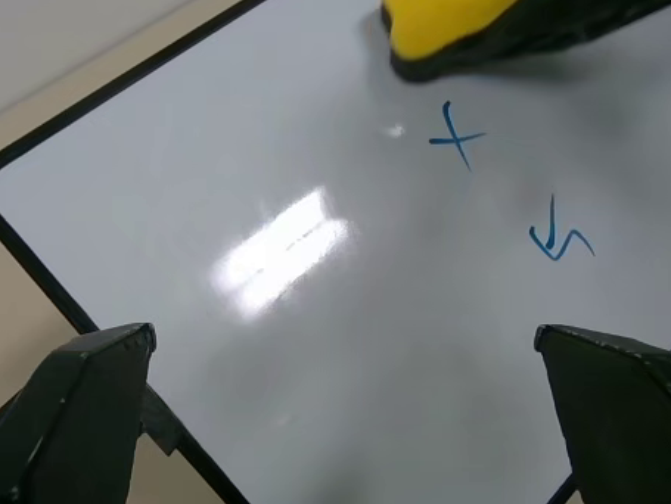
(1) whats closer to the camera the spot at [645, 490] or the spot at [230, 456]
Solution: the spot at [645, 490]
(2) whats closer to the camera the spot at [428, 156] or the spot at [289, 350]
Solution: the spot at [289, 350]
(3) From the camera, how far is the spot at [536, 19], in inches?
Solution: 7.1 inches
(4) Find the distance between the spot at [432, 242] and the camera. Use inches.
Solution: 7.6 inches
